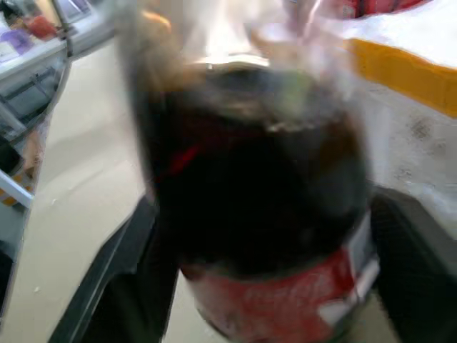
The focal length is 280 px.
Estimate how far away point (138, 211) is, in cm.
7.1
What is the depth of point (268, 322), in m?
0.063
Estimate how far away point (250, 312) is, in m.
0.063
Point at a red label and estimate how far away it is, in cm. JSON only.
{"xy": [285, 300], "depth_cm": 6.0}
